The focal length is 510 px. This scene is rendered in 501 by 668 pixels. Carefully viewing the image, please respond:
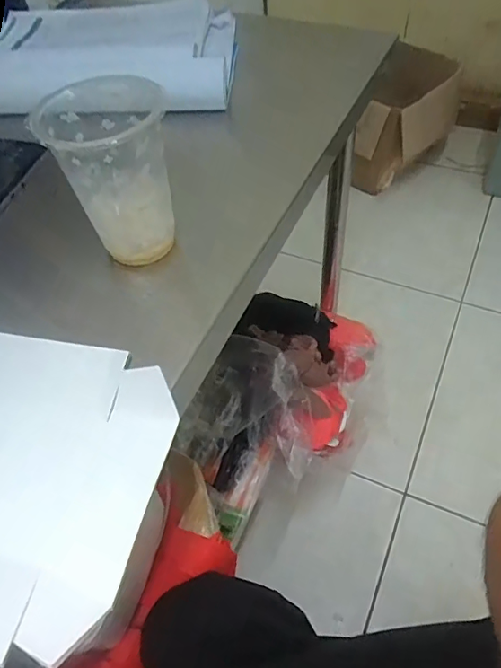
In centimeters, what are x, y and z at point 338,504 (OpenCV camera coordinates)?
(18.5, 36.0, 108.0)

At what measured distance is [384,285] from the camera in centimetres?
162.7

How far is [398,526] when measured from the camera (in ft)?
3.637

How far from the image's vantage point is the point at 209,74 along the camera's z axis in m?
0.582

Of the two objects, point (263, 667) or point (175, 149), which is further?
point (175, 149)

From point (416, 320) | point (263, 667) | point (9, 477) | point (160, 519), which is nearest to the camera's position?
point (9, 477)

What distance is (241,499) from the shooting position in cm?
82.2

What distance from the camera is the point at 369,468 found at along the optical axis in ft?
3.859

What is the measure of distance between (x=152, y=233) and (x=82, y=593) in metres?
0.262

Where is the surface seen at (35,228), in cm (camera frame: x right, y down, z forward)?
(-39.5, -19.4, 93.8)

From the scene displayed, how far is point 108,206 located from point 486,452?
1.229 m

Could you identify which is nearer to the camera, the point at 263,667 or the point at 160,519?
the point at 263,667

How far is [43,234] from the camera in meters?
0.949

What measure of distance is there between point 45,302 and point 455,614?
98.7 cm

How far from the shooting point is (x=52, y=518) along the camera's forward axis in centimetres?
29.3

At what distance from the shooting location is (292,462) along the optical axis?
771mm

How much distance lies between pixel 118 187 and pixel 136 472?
8.29 inches

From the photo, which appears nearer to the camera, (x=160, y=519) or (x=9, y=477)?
(x=9, y=477)

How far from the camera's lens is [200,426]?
742mm

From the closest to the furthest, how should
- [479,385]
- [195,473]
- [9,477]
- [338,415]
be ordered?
[9,477]
[195,473]
[338,415]
[479,385]

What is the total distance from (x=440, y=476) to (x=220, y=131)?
905 millimetres

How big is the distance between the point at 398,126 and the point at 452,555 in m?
1.298

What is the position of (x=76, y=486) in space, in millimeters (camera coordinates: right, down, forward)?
(-103, 90, 304)
